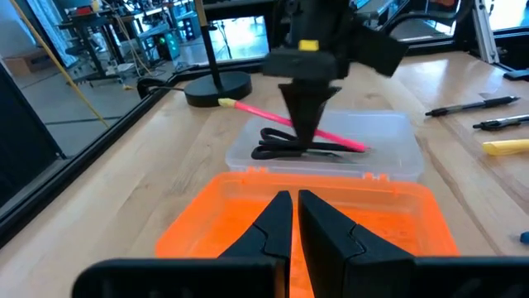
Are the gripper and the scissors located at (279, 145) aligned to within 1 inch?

no

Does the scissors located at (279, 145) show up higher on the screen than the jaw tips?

Yes.

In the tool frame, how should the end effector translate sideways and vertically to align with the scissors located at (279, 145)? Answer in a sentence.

The alignment correction needed for the scissors located at (279, 145) in the gripper frame is 7 millimetres right and 61 millimetres down.

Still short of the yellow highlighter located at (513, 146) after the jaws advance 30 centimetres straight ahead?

no

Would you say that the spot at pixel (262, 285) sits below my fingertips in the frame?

Yes.

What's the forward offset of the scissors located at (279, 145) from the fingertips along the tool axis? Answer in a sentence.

Depth-wise, along the approach, the scissors located at (279, 145) lies in front of the fingers by 249 millimetres.

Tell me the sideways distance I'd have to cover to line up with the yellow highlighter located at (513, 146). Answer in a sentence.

To line the gripper up with the yellow highlighter located at (513, 146), it needs to move 266 millimetres right.

